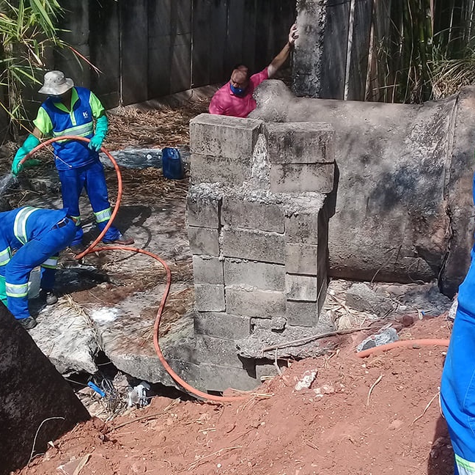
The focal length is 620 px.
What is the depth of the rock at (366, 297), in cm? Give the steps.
Edges: (347, 289), (389, 313)
Physical size ≈ 26.9 cm
Apparent size = √((389 - 347)² + (313 - 289)²) = 48 px
Depth = focal length · physical size / apparent size = 620 · 26.9 / 48 = 347.5 cm
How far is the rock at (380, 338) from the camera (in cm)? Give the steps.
Edges: (356, 346), (397, 334)
Physical size ≈ 20.8 cm
Apparent size = √((397 - 356)² + (346 - 334)²) = 43 px
Depth = focal length · physical size / apparent size = 620 · 20.8 / 43 = 299.9 cm
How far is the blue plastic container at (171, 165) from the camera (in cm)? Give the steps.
Edges: (171, 147), (174, 180)
Physical size ≈ 33.5 cm
Apparent size = √((174 - 171)² + (180 - 147)²) = 33 px
Depth = focal length · physical size / apparent size = 620 · 33.5 / 33 = 629.4 cm
